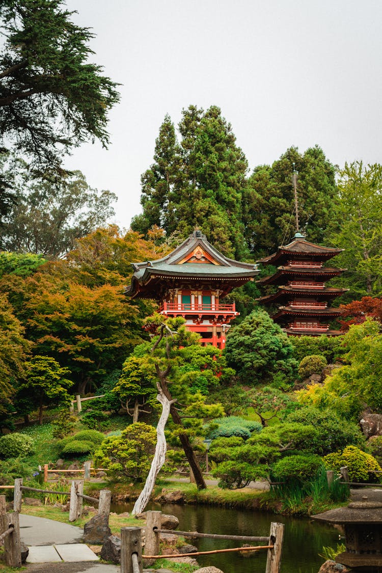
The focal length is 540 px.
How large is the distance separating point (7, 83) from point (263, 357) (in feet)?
50.8

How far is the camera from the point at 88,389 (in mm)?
26953

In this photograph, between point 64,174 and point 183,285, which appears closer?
point 64,174

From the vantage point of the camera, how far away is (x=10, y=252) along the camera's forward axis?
28.4m

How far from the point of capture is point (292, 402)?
17.5m

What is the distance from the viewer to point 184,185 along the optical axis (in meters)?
36.8

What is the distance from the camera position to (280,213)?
39.2 meters

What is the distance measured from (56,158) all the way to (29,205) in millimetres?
34033

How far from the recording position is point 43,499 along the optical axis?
12914mm

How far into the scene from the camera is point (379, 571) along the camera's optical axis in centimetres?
695

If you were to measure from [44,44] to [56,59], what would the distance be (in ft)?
1.39

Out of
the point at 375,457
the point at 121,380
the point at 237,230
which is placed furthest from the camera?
the point at 237,230

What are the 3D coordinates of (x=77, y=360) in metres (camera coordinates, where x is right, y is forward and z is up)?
(-5.27, 25.02, -3.44)

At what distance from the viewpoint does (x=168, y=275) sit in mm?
24219

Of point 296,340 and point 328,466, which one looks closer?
point 328,466

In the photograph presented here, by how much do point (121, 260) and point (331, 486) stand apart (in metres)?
19.7

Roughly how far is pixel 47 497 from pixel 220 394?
10.1 meters

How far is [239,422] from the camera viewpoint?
17641 millimetres

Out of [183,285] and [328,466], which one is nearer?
[328,466]

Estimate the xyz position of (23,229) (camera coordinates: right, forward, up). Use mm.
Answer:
(-13284, 42875, 4529)

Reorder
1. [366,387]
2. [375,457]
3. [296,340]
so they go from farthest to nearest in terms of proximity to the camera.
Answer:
1. [296,340]
2. [375,457]
3. [366,387]

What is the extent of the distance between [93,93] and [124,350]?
1691cm

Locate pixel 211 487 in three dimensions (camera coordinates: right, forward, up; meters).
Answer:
(0.56, 14.74, -5.48)
